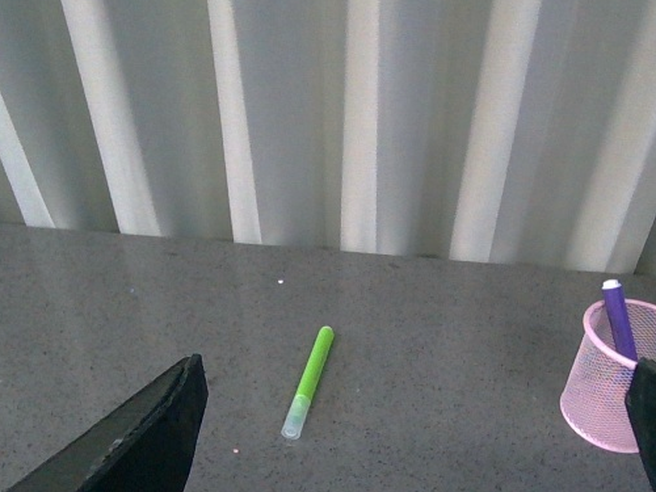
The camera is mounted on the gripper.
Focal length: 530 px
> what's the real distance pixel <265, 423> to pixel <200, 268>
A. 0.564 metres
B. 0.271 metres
B
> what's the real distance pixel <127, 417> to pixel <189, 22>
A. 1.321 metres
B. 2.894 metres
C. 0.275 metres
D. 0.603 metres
D
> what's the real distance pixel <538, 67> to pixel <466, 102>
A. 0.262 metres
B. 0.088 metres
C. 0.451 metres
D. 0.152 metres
B
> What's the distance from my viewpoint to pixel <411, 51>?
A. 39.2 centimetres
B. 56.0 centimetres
B
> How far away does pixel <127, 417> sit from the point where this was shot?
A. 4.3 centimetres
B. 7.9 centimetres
B
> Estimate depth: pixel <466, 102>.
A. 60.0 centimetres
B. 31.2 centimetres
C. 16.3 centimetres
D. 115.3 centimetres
A
